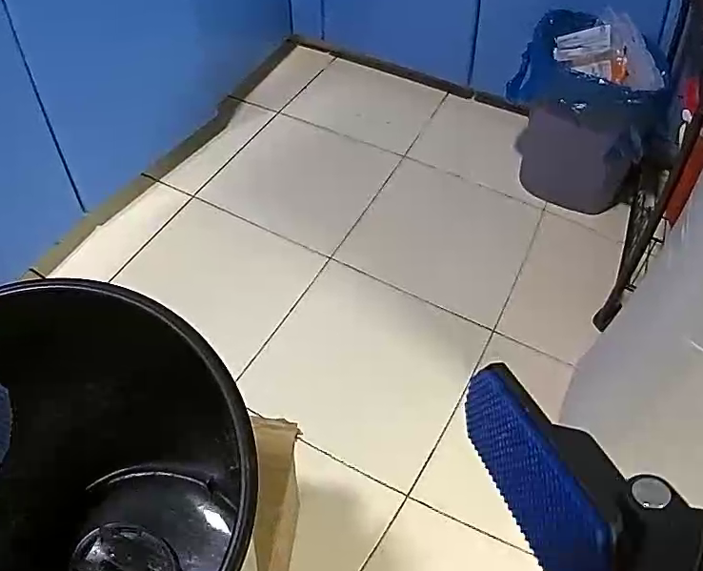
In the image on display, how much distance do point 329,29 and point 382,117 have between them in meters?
0.276

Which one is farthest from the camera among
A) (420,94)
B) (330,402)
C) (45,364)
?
(420,94)

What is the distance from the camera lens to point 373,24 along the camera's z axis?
119.7 centimetres

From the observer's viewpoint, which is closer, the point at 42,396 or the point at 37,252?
the point at 42,396

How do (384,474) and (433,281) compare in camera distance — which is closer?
(384,474)

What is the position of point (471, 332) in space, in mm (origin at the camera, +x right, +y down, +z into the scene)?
(184, 73, 881)

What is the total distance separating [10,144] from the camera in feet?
2.386

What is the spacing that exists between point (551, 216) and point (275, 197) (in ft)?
1.669

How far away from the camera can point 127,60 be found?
860 mm

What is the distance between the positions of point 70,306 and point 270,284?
2.117ft

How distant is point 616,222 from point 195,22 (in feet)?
2.856

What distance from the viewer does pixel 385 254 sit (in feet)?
3.184

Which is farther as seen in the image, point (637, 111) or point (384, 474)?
point (637, 111)

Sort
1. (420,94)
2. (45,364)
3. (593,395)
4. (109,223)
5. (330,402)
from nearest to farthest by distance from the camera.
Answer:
(45,364) → (593,395) → (330,402) → (109,223) → (420,94)

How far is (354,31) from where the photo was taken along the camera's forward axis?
4.065ft

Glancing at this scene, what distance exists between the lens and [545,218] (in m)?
1.024

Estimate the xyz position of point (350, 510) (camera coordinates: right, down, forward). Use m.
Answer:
(0.007, 0.288, 0.712)

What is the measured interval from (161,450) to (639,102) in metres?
0.813

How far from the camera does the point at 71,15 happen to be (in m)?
0.716

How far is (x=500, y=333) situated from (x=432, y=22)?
0.661m

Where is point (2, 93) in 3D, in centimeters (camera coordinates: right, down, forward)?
(-48.0, -26.0, 67.3)

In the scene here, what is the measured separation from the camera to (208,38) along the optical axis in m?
1.019

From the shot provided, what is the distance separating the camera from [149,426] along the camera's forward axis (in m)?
0.392
